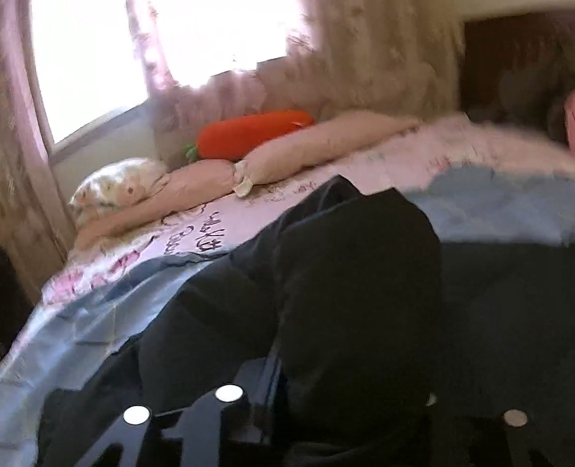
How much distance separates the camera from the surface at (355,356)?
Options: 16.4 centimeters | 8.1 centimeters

8.1 centimeters

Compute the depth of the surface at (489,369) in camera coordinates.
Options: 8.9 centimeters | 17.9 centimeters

17.9 centimeters

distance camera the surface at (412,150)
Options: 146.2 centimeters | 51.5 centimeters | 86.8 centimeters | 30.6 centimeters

86.8 centimeters

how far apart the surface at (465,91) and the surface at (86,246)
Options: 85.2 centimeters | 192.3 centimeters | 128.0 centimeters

192.3 centimeters

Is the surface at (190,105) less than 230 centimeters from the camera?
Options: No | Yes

Yes

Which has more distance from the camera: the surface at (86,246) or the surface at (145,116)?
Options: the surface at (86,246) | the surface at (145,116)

the surface at (145,116)

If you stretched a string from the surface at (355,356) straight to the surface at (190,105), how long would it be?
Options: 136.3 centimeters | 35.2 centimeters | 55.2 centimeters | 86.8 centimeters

136.3 centimeters

